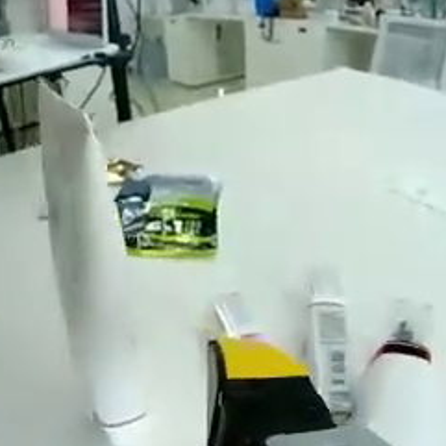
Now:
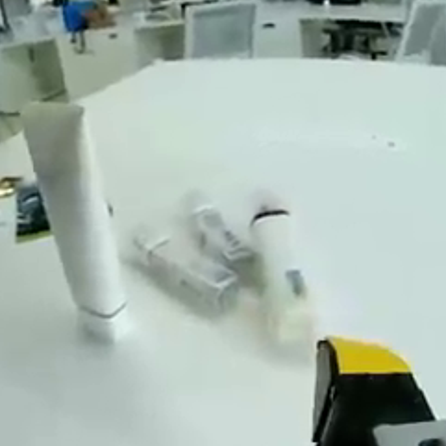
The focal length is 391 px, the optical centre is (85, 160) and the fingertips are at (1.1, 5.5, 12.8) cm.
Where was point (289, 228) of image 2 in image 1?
[422, 382]
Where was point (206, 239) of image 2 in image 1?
[308, 351]
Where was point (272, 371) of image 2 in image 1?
out of view
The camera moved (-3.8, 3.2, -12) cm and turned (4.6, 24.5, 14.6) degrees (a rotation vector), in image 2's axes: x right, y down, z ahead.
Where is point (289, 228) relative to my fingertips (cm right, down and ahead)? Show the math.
Same point in image 1: (422, 382)
Lens distortion: too large to triangulate
Depth ≈ 29.6 cm
Right of the camera ≈ 17.3 cm
Down from the camera ≈ 5.7 cm
From the fingertips = (right, down, depth) − fingertips = (17.3, 5.7, 29.6) − (1.1, 5.5, 12.8) = (16.2, 0.2, 16.8) cm
Would closing now pinch that exact spot? no
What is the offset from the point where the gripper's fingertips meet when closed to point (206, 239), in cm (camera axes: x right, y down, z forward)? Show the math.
Same point in image 1: (308, 351)
Lens distortion: too large to triangulate
Depth ≈ 33.8 cm
Right of the camera ≈ 10.9 cm
Down from the camera ≈ 7.1 cm
From the fingertips = (right, down, depth) − fingertips = (10.9, 7.1, 33.8) − (1.1, 5.5, 12.8) = (9.8, 1.6, 21.0) cm
Would closing now pinch that exact spot? no
